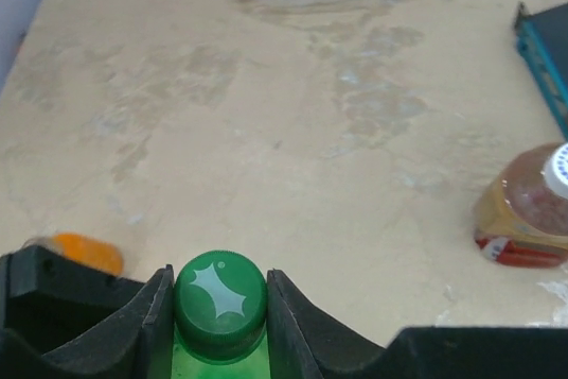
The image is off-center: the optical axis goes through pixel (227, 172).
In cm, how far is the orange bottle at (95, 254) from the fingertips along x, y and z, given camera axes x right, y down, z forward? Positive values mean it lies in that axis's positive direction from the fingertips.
(-14.0, 5.3, 35.2)
